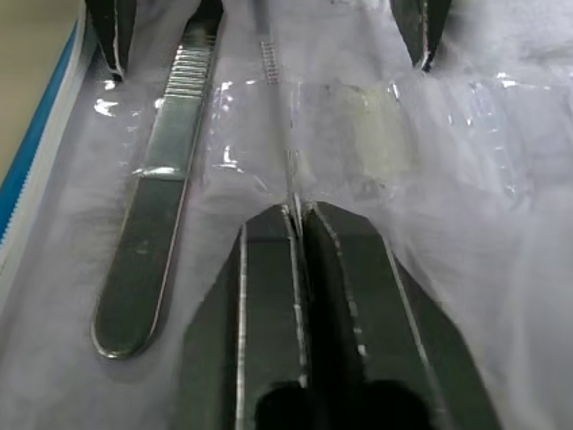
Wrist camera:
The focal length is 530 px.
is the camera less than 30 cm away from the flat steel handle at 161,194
yes
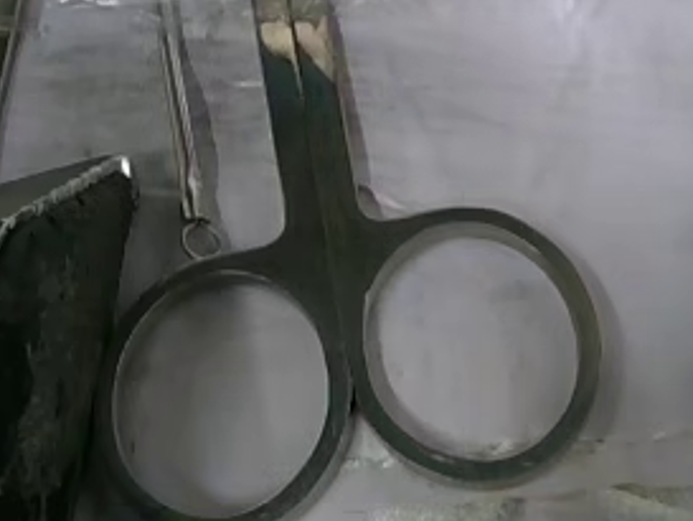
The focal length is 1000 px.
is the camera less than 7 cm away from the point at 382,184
no
